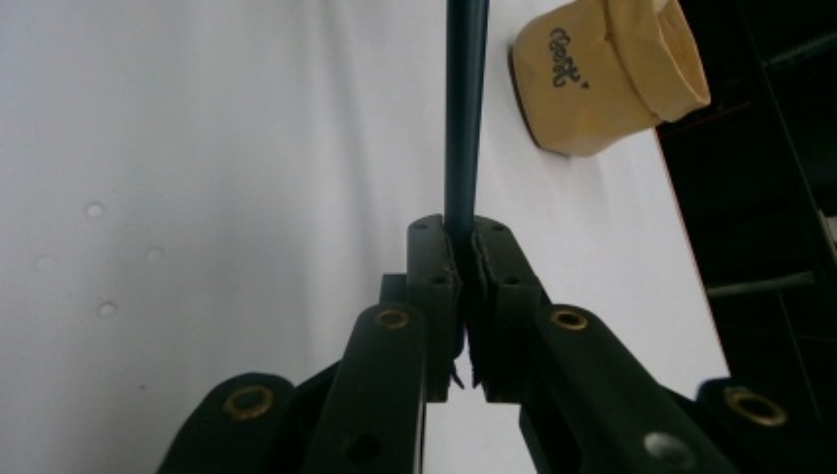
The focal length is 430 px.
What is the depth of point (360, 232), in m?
0.14
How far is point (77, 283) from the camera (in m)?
0.09
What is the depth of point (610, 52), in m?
0.20
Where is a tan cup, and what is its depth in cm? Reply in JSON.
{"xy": [605, 60], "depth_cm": 20.5}
